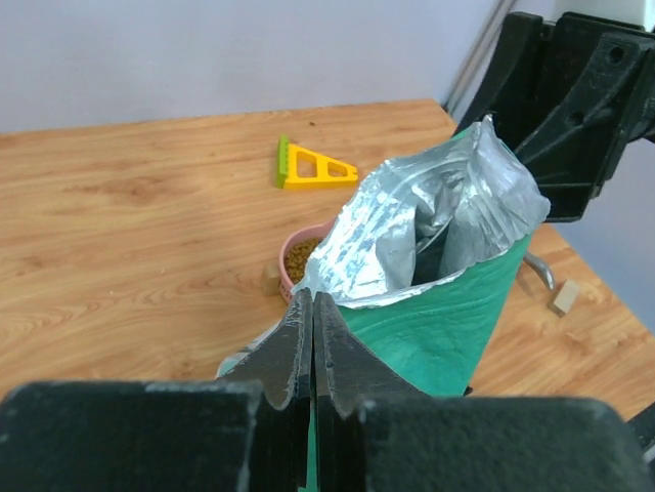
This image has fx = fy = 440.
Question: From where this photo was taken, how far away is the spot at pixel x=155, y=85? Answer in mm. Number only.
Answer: 675

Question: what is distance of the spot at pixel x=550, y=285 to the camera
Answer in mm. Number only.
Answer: 680

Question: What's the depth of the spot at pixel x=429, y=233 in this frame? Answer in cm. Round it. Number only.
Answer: 18

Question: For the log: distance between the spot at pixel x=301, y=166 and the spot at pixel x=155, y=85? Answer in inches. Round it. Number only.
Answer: 10

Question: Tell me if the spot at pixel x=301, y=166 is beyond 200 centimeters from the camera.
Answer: nope

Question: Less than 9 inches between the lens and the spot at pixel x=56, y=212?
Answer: nope

